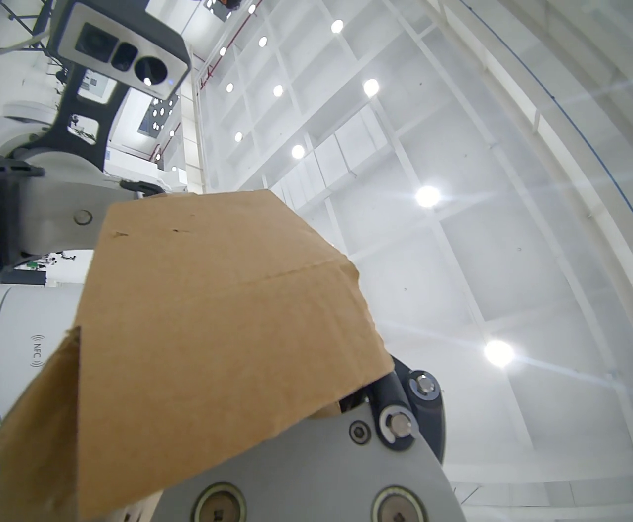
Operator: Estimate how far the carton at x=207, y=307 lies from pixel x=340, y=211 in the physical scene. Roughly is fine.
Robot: about 5.0 meters
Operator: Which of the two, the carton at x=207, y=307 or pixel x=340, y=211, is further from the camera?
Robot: pixel x=340, y=211
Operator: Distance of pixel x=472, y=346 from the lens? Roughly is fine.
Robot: about 3.4 meters
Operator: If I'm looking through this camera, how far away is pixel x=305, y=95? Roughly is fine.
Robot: about 5.4 meters
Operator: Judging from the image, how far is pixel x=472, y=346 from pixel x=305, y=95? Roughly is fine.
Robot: about 6.1 meters
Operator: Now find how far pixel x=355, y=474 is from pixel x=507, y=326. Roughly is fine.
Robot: about 4.3 meters
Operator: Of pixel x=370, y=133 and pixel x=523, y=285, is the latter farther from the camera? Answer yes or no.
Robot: no
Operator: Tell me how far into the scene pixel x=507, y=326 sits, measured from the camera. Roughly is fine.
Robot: about 3.2 meters
